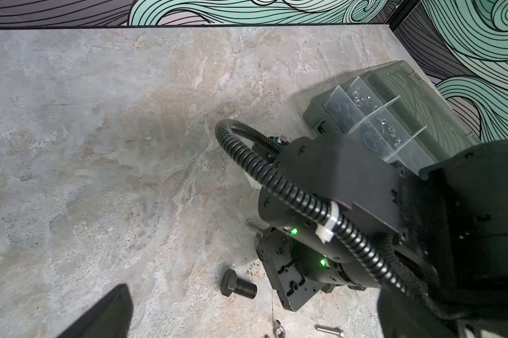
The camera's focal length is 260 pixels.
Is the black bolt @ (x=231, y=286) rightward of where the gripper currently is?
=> Nope
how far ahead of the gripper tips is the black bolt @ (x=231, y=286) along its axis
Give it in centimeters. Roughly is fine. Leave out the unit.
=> 13
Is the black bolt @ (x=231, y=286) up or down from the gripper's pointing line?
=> down
